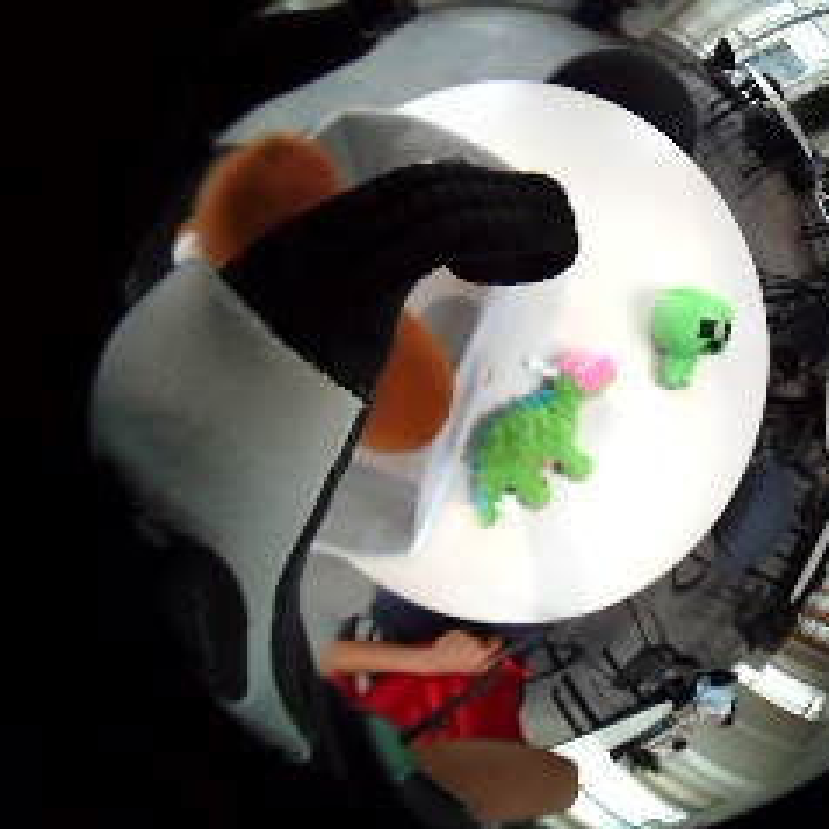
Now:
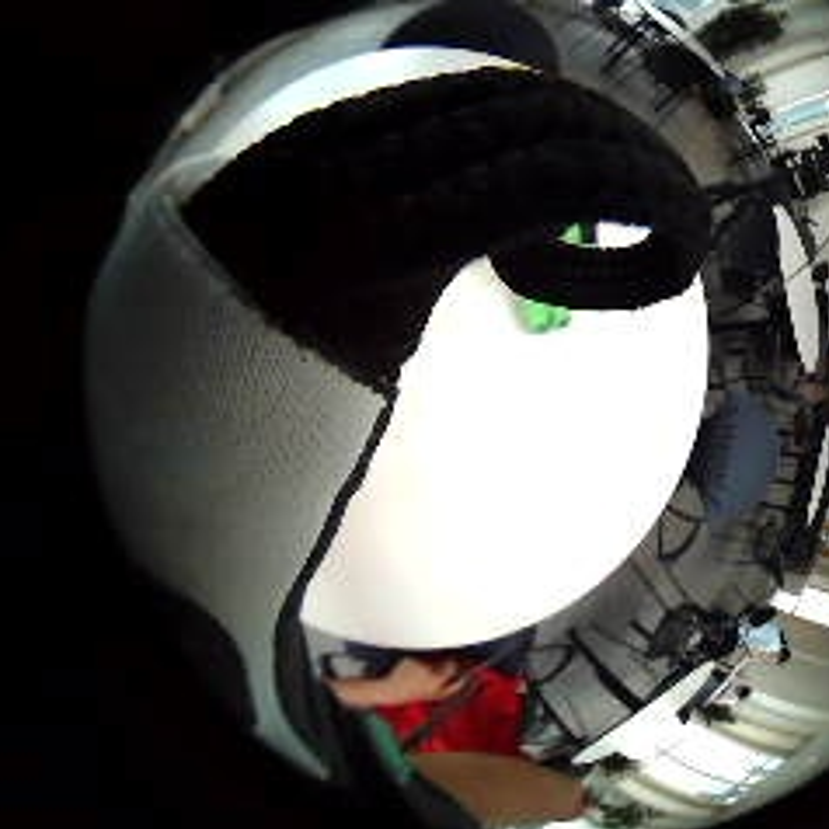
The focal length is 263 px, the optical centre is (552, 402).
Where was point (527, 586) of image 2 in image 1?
[583, 582]
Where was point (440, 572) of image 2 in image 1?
[527, 557]
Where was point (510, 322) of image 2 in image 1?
[633, 379]
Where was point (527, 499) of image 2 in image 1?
[608, 513]
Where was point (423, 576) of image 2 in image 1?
[513, 558]
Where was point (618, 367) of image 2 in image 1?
[692, 428]
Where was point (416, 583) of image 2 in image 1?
[504, 562]
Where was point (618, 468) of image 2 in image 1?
[671, 505]
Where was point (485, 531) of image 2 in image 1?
[572, 531]
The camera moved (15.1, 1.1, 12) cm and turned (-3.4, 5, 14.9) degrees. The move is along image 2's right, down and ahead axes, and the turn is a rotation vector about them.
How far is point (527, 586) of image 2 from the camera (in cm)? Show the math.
Match in image 1: (583, 582)
Lens distortion: too large to triangulate
Depth by eye ≈ 37.8 cm
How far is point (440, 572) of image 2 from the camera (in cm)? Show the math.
Match in image 1: (527, 557)
Lens distortion: too large to triangulate
Depth by eye ≈ 32.2 cm
